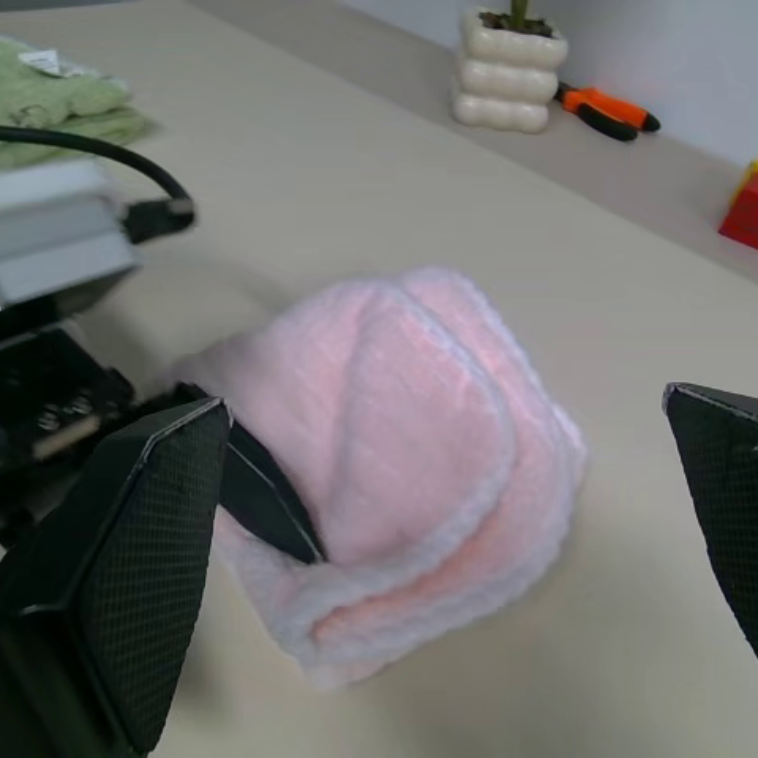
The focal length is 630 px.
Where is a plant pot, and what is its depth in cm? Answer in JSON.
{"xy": [507, 70], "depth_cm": 52.2}
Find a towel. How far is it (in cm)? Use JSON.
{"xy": [412, 425], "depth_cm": 19.9}
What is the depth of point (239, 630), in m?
0.200
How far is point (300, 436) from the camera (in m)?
0.208
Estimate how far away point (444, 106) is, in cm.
57.7
